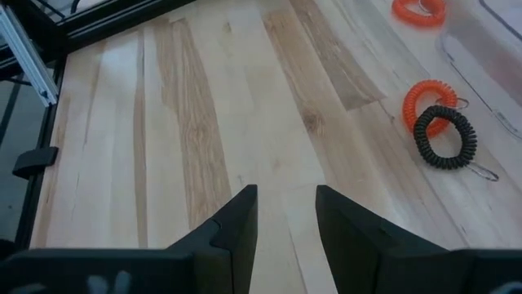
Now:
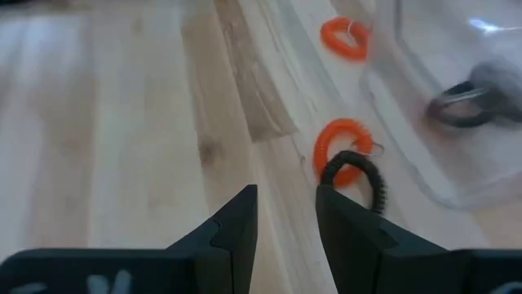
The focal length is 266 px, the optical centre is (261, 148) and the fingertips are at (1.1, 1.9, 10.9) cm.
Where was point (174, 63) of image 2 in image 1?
[265, 54]
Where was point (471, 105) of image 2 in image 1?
out of view
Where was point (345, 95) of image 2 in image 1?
[423, 61]
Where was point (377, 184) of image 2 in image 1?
[464, 131]
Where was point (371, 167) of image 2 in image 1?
[458, 118]
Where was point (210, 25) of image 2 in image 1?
[288, 18]
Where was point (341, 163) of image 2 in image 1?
[430, 117]
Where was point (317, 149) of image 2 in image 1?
[405, 108]
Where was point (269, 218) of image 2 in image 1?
[371, 167]
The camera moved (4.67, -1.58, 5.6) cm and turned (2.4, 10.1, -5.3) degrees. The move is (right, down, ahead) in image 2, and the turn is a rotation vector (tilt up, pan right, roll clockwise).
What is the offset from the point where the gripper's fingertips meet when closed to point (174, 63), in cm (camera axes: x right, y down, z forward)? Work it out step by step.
Match in image 1: (265, 54)
Lens distortion: small
With the camera's turn undone = (265, 54) rotated by (-2.4, -10.1, 5.3) degrees = (226, 64)
Shift in x = 226 − 174 = 52 px
Pixels from centre = 226 − 261 = -35 px
Depth = (focal length × move right − pixels from centre × move ahead) / shift = (266 × 4.67 − (-35) × 5.6) / 52 = (1242.22 − (-196)) / 52 = 1438.22 / 52 = 27.7 cm
Right of the camera = (x − centre x) × depth / focal length = (174 − 261) × 27.7 / 266 = -9.1 cm
Down from the camera = (y − centre y) × depth / focal length = (63 − 148) × 27.7 / 266 = -8.9 cm
From the fingertips = (right, down, depth) − fingertips = (-9.1, -8.9, 27.7) − (1.1, 1.9, 10.9) = (-10.2, -10.8, 16.8) cm
If I closed now, would that point be between the fingertips? no
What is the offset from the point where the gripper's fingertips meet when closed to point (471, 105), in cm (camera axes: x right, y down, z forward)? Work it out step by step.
Match in image 1: out of view, so can't triangulate
Estimated depth ≈ 20.4 cm
Right of the camera ≈ 16.3 cm
Down from the camera ≈ -3.3 cm
From the fingertips = (right, down, depth) − fingertips = (16.3, -3.3, 20.4) − (1.1, 1.9, 10.9) = (15.2, -5.2, 9.5) cm
If I closed now, would that point be between the fingertips? no
